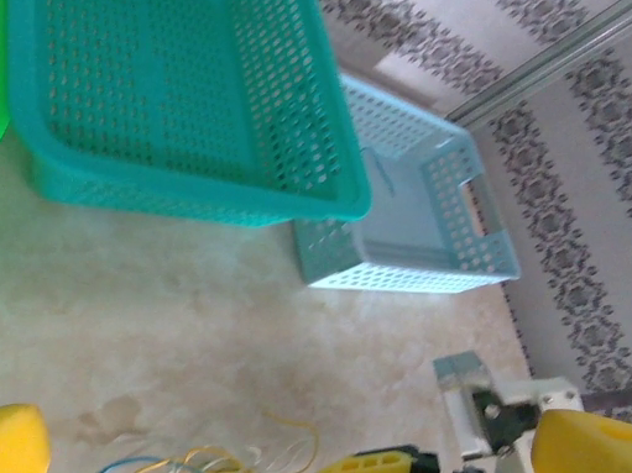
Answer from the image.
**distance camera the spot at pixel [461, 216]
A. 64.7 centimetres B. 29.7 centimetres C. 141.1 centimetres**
A

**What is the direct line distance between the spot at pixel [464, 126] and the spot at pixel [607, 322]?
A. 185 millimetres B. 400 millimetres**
B

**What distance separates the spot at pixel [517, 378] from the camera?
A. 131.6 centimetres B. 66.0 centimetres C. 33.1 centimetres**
B

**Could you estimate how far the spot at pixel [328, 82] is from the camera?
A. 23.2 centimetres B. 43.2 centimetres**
B

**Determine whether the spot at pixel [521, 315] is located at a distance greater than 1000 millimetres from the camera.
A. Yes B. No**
B

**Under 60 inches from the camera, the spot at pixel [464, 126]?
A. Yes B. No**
A

